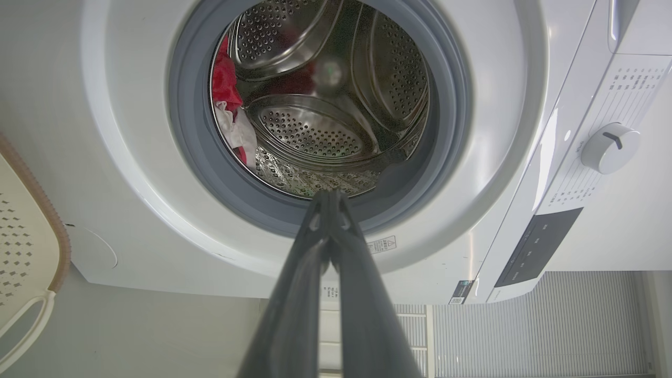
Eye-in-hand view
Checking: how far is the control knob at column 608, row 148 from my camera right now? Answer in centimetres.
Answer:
27.3 cm
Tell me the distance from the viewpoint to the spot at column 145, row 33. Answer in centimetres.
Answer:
26.1 cm
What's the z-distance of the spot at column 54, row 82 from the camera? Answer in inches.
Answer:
10.6 in
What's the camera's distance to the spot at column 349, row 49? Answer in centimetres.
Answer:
60.2 cm
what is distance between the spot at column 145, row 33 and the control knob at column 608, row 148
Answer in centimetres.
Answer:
51.4 cm
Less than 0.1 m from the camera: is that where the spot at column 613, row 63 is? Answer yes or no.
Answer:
No
